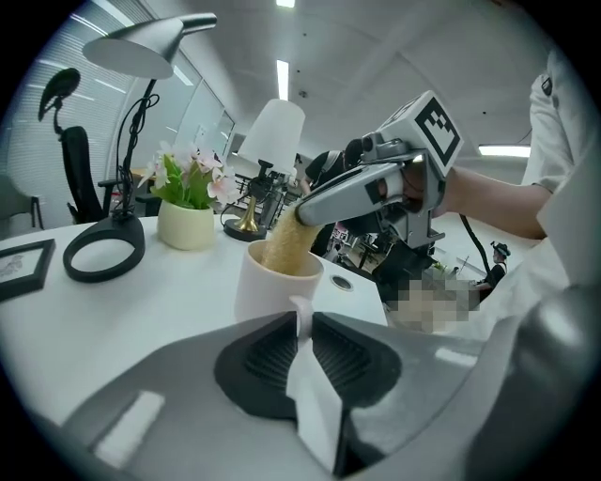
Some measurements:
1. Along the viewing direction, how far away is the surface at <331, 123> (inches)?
118.0 in.
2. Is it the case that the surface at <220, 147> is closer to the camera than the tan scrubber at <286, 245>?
No.
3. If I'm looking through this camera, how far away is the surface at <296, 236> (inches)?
5.5 in.
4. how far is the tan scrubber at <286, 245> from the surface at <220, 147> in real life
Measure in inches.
162.7 in.
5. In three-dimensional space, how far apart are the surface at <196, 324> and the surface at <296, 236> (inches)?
5.7 in.
